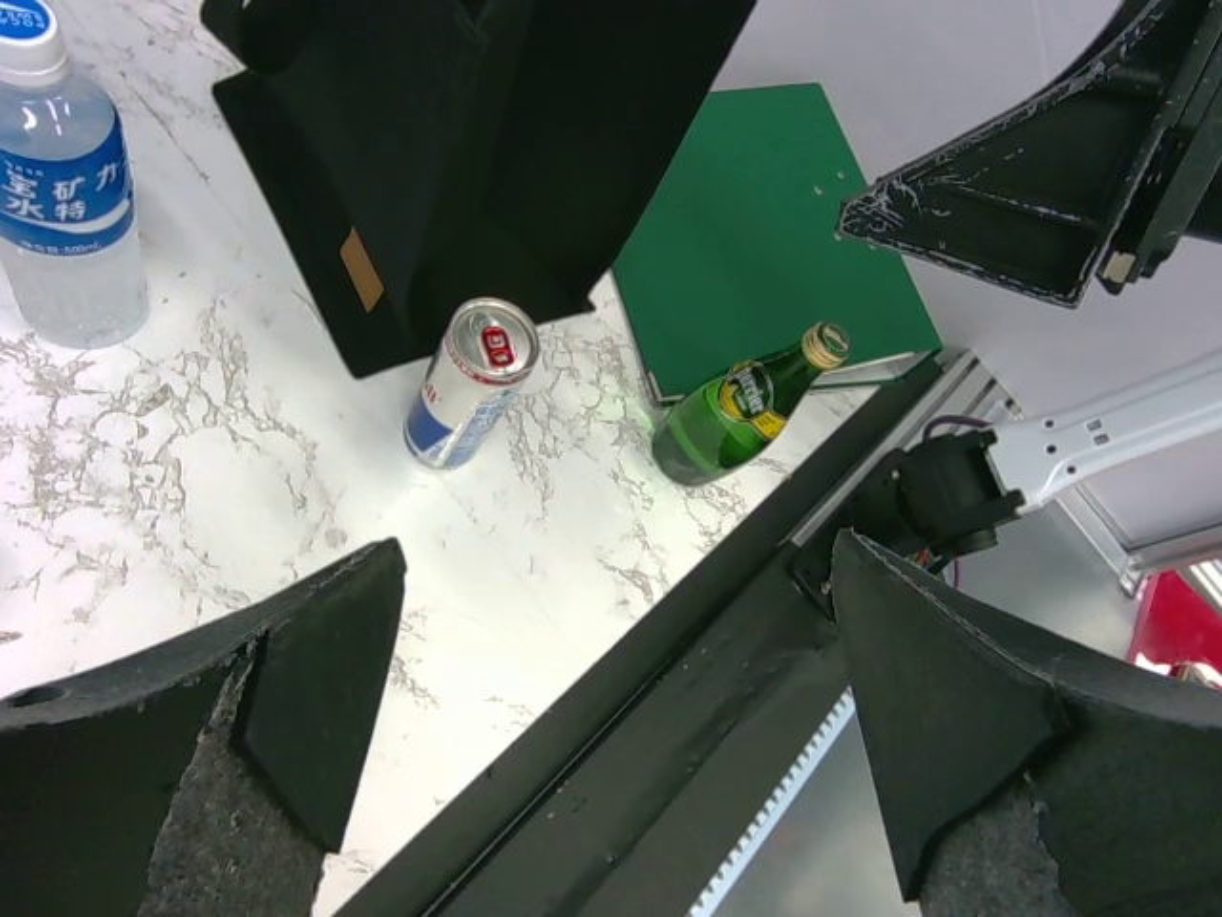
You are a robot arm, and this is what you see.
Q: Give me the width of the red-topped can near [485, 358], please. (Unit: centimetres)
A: 4.9 centimetres
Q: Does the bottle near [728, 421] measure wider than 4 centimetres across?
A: Yep
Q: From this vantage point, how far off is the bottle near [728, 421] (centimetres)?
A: 51.0 centimetres
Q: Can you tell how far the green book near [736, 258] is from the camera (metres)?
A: 0.672 metres
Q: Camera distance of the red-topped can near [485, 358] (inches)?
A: 15.9 inches
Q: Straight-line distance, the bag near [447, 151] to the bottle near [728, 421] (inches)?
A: 9.9 inches
